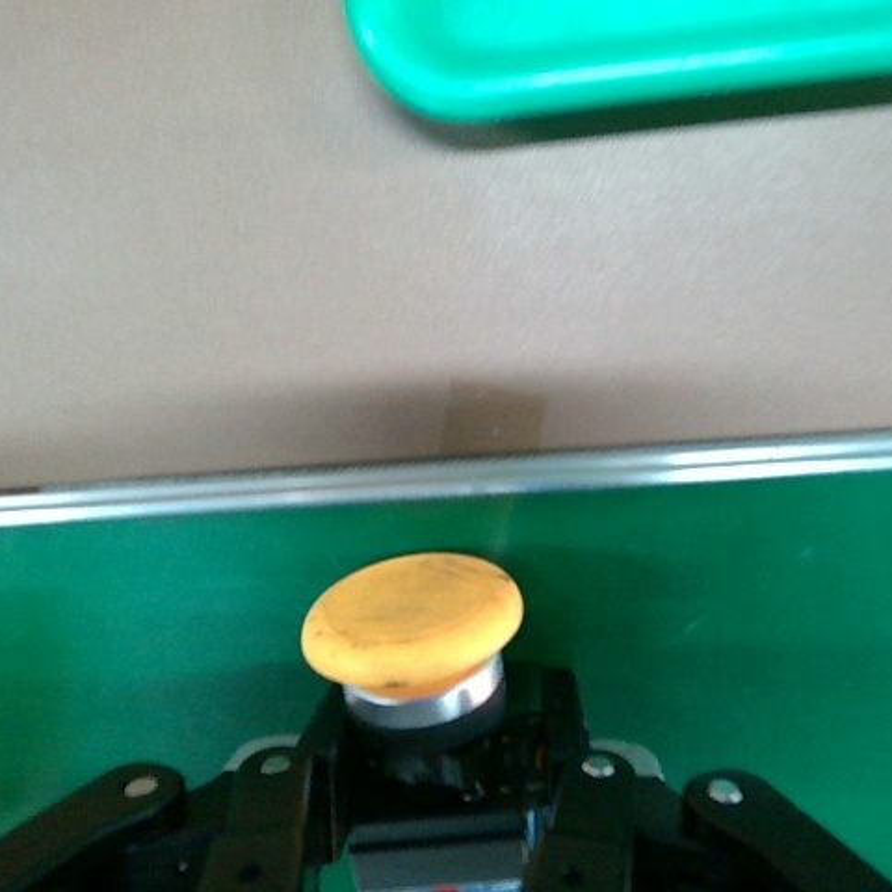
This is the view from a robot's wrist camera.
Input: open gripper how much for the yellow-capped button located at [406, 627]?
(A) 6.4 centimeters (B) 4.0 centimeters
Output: (B) 4.0 centimeters
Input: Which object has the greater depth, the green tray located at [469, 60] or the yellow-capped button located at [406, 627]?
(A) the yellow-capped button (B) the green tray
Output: (B) the green tray
